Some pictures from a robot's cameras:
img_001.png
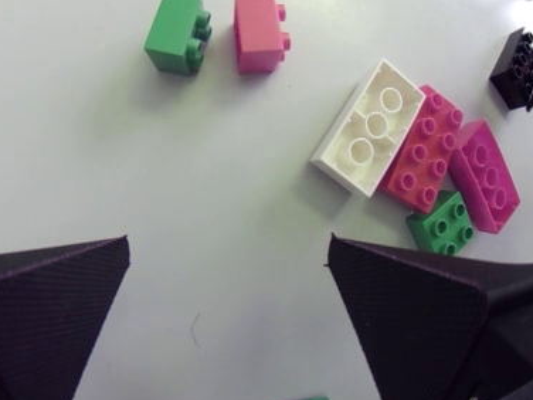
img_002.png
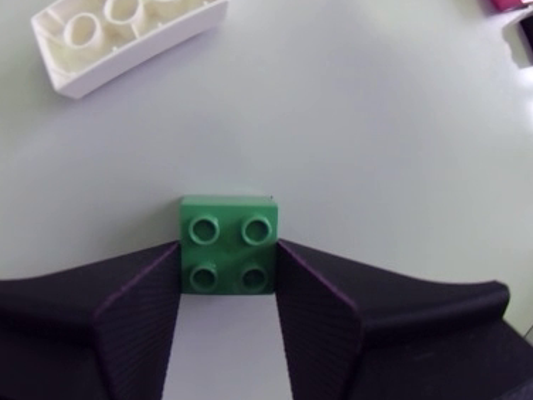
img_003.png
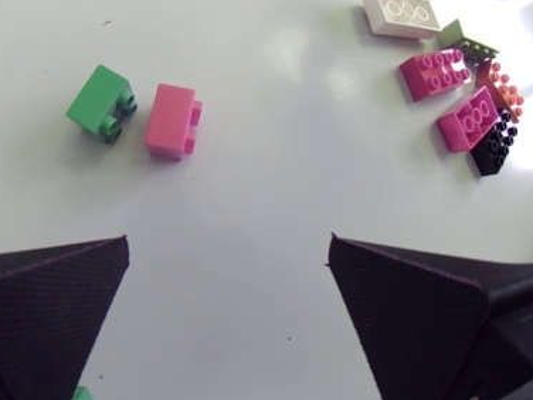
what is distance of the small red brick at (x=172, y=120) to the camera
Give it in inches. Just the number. 5.6
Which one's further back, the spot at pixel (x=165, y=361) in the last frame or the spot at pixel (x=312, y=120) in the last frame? spot at pixel (x=312, y=120) in the last frame
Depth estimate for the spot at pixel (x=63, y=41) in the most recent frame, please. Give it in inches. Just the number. 6.1
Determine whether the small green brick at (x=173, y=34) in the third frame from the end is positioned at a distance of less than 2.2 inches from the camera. no
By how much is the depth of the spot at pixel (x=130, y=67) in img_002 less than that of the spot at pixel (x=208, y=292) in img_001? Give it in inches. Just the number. 2.5
